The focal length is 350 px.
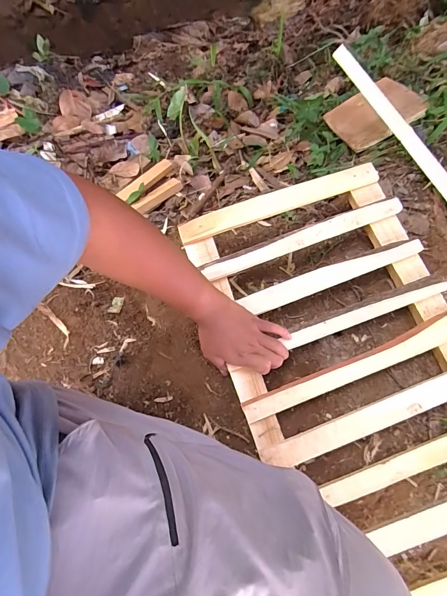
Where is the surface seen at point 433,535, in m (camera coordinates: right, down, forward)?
(0.306, 0.346, 0.509)

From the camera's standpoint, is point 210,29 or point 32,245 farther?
point 210,29

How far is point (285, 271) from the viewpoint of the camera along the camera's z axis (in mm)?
706

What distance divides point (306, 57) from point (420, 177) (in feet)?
2.40

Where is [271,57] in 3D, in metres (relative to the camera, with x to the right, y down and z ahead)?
(0.164, -0.813, 1.179)

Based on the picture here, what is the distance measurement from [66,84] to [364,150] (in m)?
0.96

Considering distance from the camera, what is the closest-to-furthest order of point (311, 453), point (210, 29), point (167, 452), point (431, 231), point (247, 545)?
point (247, 545), point (167, 452), point (311, 453), point (431, 231), point (210, 29)

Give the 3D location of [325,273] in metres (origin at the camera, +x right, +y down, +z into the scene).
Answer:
(0.184, -0.045, 0.627)

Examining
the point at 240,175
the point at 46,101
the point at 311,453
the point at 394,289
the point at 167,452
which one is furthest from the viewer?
the point at 46,101

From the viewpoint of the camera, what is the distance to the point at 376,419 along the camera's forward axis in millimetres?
548

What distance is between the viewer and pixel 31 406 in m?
0.37

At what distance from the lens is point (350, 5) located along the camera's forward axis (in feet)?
3.82

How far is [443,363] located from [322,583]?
17.35 inches

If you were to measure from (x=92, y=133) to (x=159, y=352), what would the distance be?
80.8cm

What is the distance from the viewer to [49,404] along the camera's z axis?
37.1cm

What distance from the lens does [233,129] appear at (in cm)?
102.4

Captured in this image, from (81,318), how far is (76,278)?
17.1 centimetres

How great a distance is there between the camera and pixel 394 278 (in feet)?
2.09

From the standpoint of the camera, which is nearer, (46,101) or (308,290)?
(308,290)

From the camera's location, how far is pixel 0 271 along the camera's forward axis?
0.25 metres

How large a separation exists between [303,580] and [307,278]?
436mm

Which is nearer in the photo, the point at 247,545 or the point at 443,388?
the point at 247,545

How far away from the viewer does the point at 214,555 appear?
303 millimetres
